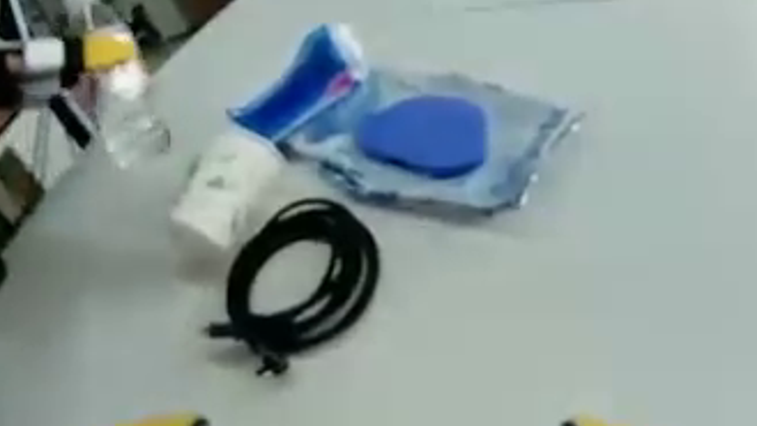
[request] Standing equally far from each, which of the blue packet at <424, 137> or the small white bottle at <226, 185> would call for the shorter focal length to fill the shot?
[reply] The blue packet
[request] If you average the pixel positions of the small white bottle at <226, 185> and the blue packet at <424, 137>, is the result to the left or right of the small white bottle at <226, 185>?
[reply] Right
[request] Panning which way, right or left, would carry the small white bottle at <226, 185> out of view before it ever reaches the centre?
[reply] Right
